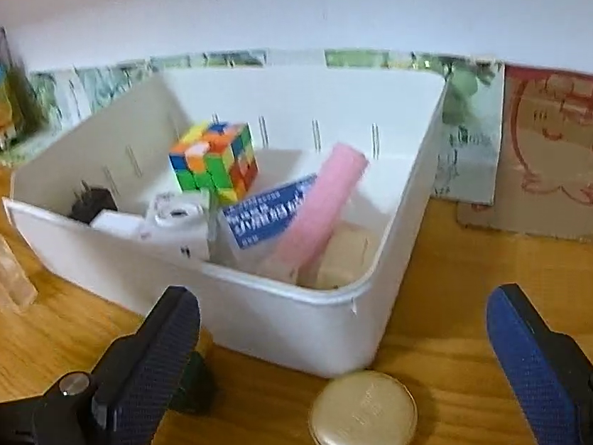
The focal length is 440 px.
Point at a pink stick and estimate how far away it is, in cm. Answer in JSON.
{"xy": [324, 212], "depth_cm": 26.5}
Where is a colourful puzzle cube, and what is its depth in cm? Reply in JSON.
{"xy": [216, 162], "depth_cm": 34.1}
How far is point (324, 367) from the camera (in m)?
0.21
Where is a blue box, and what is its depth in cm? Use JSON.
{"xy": [268, 219], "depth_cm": 29.5}
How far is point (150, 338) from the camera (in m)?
0.08
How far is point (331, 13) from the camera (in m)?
0.35
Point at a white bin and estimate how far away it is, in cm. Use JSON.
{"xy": [268, 311], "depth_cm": 18.8}
